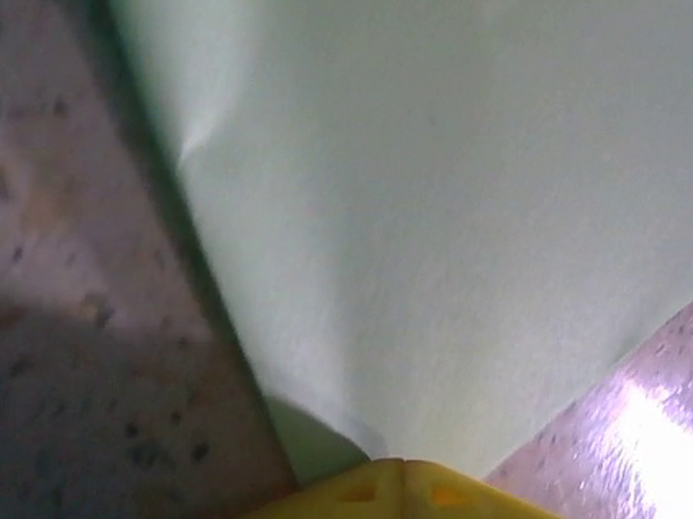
How far away from the viewer does point (466, 488) sit? Answer in centimetres. A rough figure will do. Digits only. -> 8
What's the distance to point (190, 493) from the camera position? Answer in centimetres. A rough figure will do. Digits only. -> 8
Point (297, 174) is how far from the camera? Answer in centimetres. A rough figure will do. Digits only. -> 7
Need depth of point (171, 410) from the camera. Answer in centimetres. A rough figure will do. Digits only. -> 7
